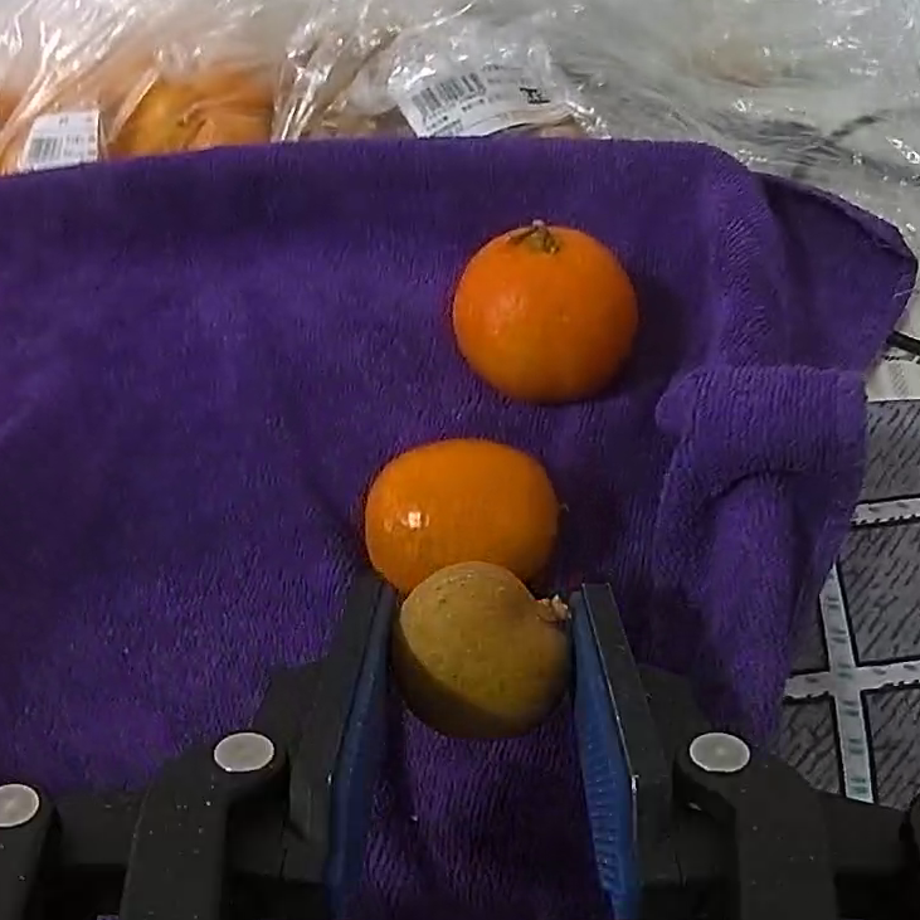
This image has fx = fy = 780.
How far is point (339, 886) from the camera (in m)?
0.064
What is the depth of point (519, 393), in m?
0.178
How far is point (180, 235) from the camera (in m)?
0.237
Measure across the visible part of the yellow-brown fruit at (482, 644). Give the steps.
Actual size ≈ 2.6 cm
Opposite edges: (482, 561), (482, 738)
Size in the image = 738 - 561 = 177 px
